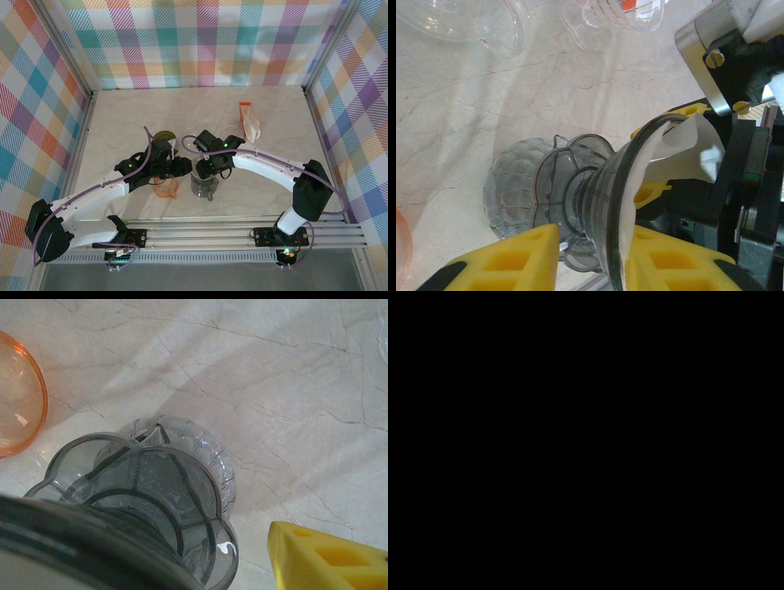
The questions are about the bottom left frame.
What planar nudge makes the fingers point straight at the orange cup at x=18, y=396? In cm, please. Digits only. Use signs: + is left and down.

+14.7, -2.2

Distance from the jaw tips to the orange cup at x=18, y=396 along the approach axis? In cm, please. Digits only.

12.8

